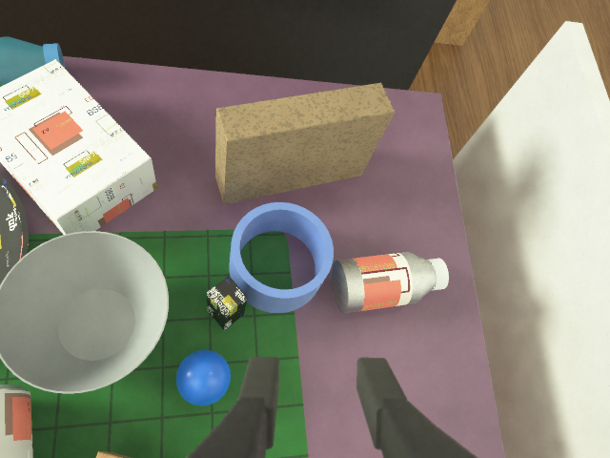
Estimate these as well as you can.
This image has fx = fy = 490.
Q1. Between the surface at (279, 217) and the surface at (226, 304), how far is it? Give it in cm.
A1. 10.6 cm

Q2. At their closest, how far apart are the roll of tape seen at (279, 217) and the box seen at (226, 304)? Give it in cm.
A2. 0.9 cm

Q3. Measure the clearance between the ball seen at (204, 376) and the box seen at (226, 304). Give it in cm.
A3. 2.4 cm

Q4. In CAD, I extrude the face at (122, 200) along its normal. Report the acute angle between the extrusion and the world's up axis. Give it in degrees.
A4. 90°

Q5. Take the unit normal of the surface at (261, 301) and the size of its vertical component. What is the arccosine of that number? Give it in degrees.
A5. 90°

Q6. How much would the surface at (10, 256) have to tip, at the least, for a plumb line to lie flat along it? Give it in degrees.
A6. 67°

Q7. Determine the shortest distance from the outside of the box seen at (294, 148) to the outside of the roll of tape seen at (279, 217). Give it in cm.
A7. 3.1 cm

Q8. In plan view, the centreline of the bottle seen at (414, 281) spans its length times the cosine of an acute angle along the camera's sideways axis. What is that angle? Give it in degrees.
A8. 11°

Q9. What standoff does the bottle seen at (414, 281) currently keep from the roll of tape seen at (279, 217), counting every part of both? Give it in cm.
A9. 0.6 cm

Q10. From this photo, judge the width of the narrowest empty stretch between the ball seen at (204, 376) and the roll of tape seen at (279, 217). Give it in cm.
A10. 5.6 cm

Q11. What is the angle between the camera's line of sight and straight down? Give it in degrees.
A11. 27°

